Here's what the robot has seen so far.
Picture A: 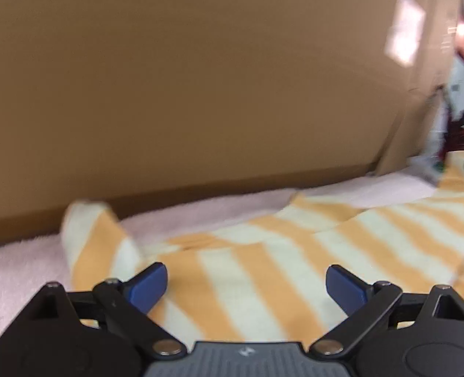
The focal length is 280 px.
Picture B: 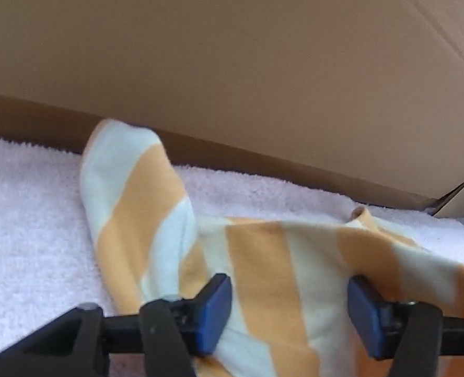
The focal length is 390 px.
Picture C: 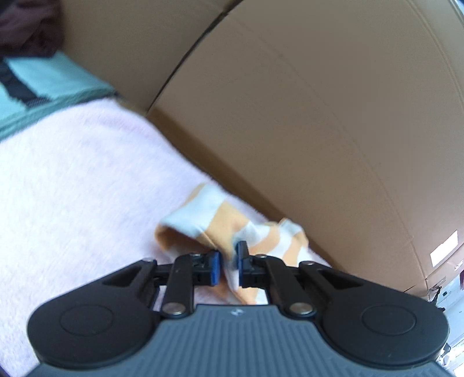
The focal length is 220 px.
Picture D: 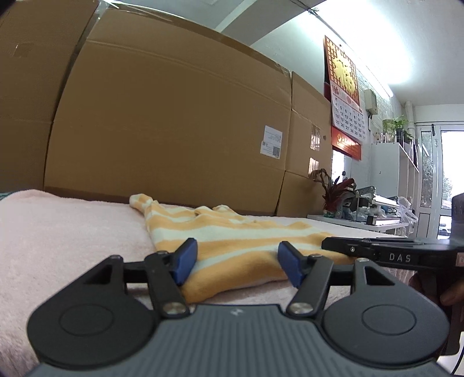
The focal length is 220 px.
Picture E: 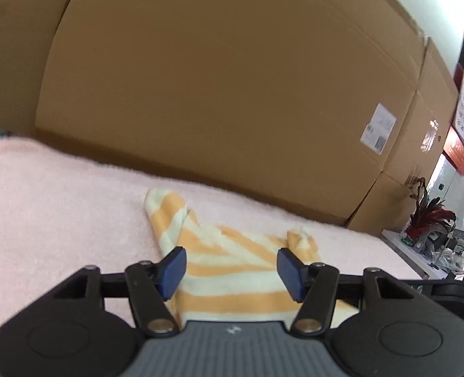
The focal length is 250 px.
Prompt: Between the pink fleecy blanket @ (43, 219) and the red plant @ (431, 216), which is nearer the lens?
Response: The pink fleecy blanket

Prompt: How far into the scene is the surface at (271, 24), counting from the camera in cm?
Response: 31.1cm

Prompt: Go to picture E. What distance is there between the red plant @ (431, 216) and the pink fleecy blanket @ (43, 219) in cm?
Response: 78.0cm

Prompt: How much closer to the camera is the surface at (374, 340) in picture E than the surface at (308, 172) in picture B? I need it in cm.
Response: 24.0cm

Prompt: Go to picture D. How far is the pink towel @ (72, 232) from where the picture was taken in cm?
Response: 17.6cm

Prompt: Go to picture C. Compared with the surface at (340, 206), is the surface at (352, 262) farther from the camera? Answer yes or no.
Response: Yes

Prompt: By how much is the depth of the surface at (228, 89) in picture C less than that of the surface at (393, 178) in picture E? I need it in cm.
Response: 29.3cm

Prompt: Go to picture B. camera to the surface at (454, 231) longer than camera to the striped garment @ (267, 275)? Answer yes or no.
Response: Yes

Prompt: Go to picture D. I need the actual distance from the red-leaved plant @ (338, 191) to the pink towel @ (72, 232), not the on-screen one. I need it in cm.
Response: 76.9cm

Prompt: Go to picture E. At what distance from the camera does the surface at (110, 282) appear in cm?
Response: 8.1cm

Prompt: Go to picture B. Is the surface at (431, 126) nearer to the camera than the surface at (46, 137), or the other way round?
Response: The surface at (46, 137)

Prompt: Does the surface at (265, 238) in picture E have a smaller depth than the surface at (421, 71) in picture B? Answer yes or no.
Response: No

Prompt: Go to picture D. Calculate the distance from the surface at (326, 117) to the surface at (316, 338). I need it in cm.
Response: 93.9cm

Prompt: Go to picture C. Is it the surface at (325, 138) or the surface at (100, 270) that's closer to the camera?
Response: The surface at (100, 270)

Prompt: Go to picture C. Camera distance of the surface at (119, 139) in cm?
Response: 19.6cm

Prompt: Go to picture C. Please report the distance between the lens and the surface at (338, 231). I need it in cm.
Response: 32.9cm

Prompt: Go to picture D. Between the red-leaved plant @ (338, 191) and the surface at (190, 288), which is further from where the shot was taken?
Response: The red-leaved plant @ (338, 191)

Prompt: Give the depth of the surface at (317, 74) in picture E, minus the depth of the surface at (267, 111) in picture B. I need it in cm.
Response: 13.9cm

